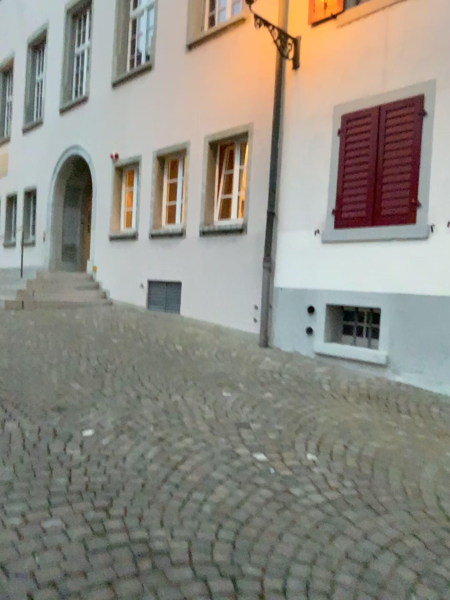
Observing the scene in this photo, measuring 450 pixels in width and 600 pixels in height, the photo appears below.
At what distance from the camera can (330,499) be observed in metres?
2.85

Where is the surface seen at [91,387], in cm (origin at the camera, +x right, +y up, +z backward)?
(-128, -90, -481)

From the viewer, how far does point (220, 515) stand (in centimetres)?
257

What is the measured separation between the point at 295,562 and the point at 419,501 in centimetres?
106

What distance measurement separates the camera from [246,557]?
7.30 ft

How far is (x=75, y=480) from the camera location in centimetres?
283

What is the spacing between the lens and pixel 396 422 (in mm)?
4312

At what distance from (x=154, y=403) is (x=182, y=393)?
0.38 m

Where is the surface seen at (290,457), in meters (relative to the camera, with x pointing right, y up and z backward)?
(0.46, -1.13, -3.43)

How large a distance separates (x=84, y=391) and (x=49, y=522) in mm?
2329

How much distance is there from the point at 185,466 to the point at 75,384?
2.09 meters

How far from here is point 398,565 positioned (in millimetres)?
2268

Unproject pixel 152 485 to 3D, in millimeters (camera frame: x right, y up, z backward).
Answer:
(-412, -1100, -2852)

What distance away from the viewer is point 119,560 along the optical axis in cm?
212

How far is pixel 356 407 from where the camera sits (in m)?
4.67

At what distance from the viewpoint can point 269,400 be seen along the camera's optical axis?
4715 mm
